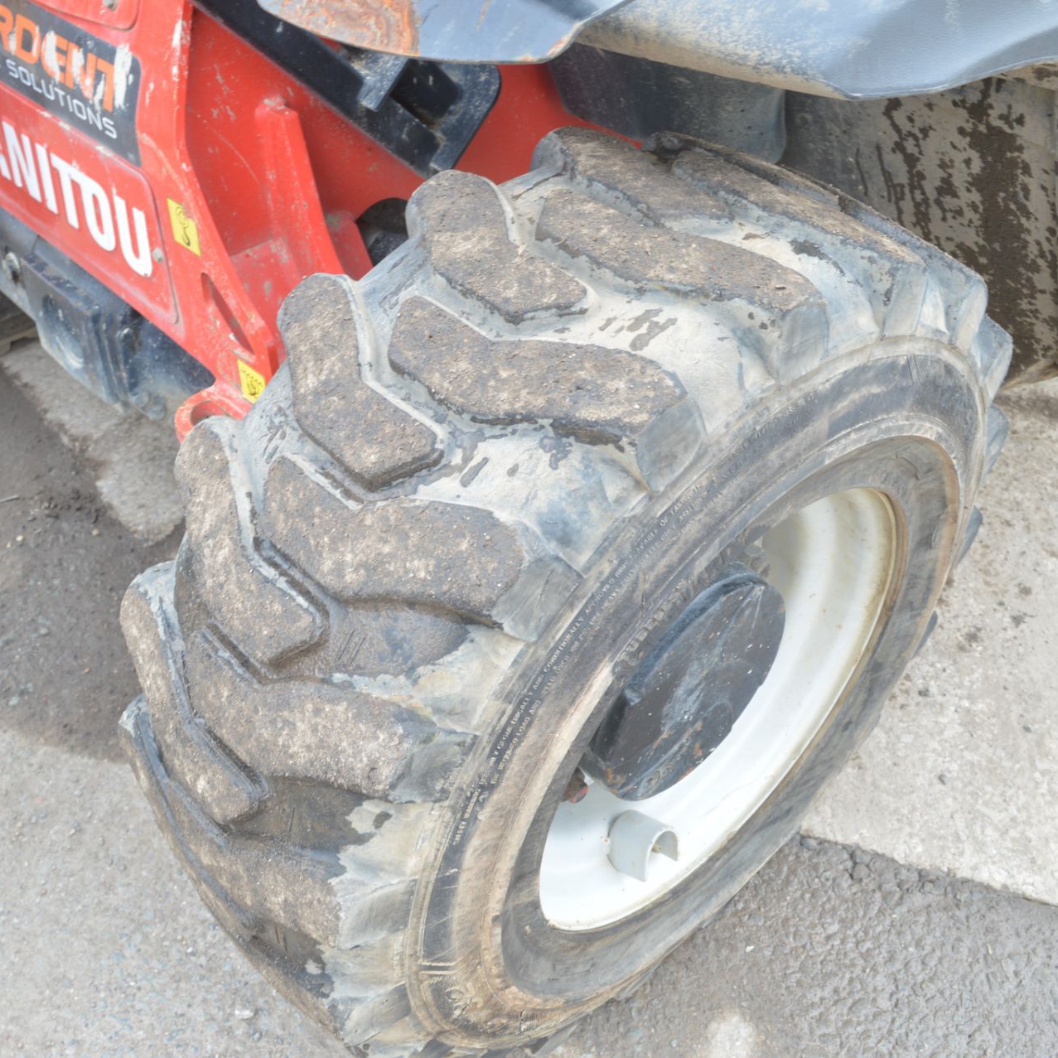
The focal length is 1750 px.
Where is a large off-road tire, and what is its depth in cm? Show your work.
Location: (548, 577)
Edge pixels: (243, 945), (847, 207)
Span in the image = √((847 - 243)² + (945 - 207)²) = 954 px
Actual span ≈ 74.0 cm
Distance from the camera = focal length · actual span / span in the image = 1750 · 74.0 / 954 = 135.7 cm
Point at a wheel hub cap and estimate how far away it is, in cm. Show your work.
Location: (690, 688)
Edge pixels: (611, 789), (770, 584)
Span in the image = √((770 - 611)² + (789 - 584)²) = 259 px
Actual span ≈ 21.8 cm
Distance from the camera = focal length · actual span / span in the image = 1750 · 21.8 / 259 = 147.3 cm
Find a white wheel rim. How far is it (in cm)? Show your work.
Location: (763, 734)
Edge pixels: (578, 928), (893, 514)
Span in the image = √((893 - 578)² + (928 - 514)²) = 520 px
Actual span ≈ 51.3 cm
Distance from the camera = focal length · actual span / span in the image = 1750 · 51.3 / 520 = 172.6 cm
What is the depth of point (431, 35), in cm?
128.9
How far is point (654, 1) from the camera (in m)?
1.255
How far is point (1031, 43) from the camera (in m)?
1.258
